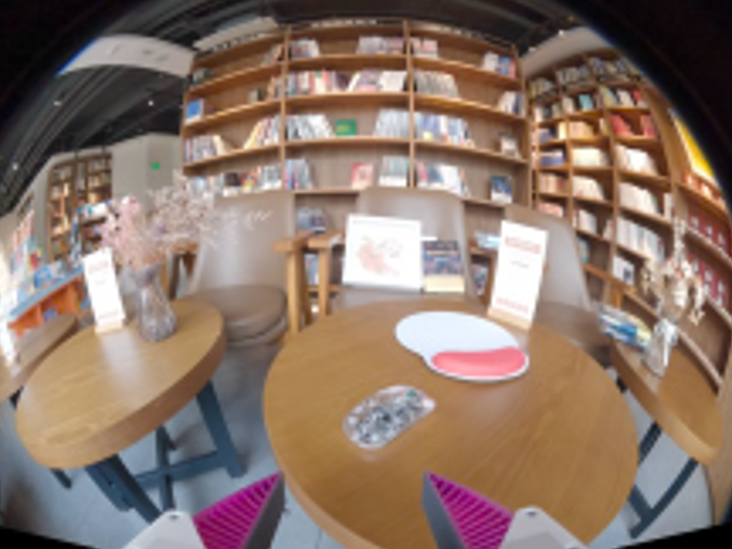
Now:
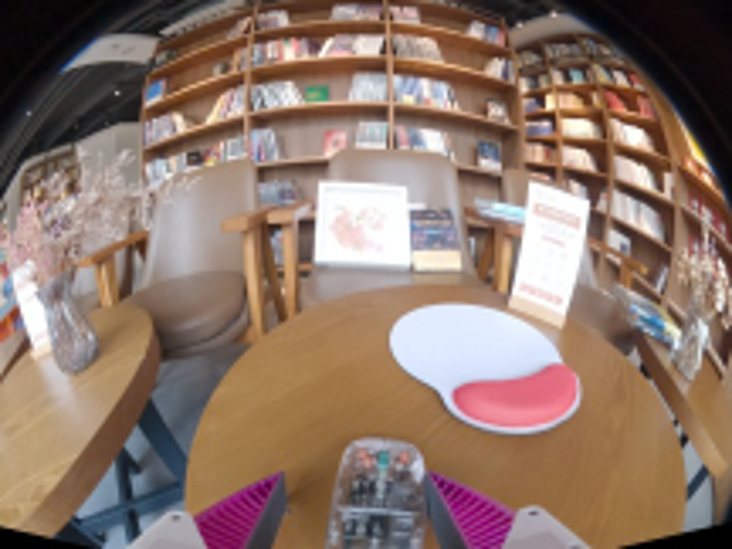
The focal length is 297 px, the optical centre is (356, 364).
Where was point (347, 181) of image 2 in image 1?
[371, 215]
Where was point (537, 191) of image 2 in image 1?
[506, 227]
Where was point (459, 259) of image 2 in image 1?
[462, 283]
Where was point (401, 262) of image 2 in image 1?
[414, 285]
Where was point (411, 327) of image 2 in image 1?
[412, 322]
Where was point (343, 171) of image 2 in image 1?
[369, 206]
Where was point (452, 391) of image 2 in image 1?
[431, 355]
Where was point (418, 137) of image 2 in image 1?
[436, 172]
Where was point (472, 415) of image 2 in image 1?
[441, 367]
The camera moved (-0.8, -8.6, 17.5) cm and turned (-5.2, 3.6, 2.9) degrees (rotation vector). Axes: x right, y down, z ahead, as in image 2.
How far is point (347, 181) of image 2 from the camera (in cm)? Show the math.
Same point in image 1: (371, 215)
Lens distortion: too large to triangulate
Depth ≈ 87.0 cm
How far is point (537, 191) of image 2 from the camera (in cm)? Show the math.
Same point in image 1: (506, 227)
Lens distortion: too large to triangulate
Depth ≈ 32.7 cm
